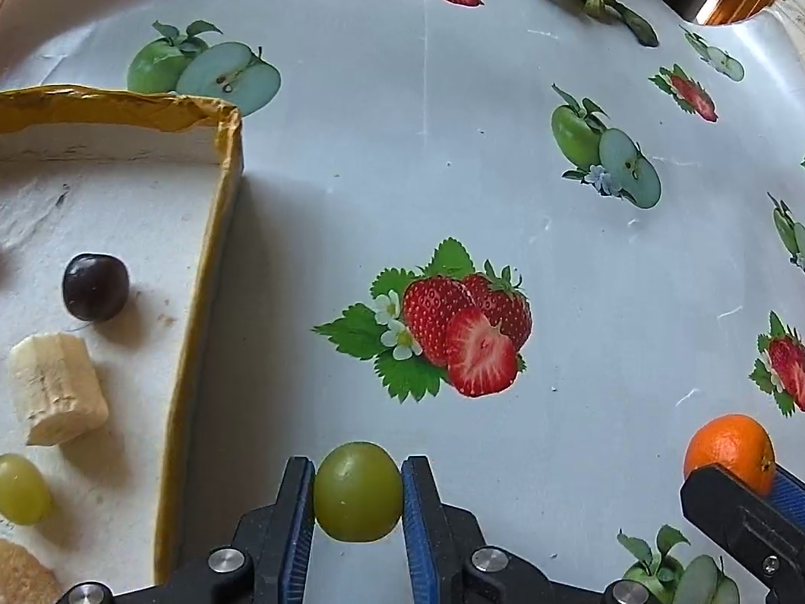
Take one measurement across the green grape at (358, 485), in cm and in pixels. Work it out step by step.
True size ≈ 2.6 cm
Edge pixels: (358, 441), (358, 542)
Apparent size = 542 − 441 = 101 px
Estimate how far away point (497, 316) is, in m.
0.199
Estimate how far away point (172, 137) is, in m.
0.185
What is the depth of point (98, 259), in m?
0.153
